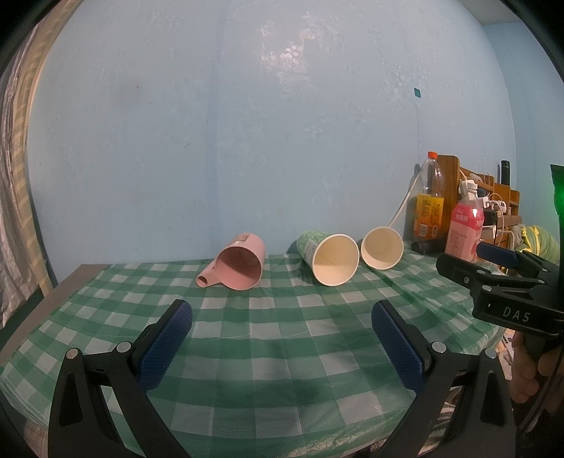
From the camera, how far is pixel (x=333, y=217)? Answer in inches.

About 19.7 inches.

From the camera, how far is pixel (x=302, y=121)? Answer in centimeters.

Maybe 41.9 centimeters.

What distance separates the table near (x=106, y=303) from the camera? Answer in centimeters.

Maybe 24.9 centimeters.

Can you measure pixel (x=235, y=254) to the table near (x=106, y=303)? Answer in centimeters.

About 25.5 centimeters, straight-line.

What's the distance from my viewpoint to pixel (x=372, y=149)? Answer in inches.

The depth is 18.9 inches.

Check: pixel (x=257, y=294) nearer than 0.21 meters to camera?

no

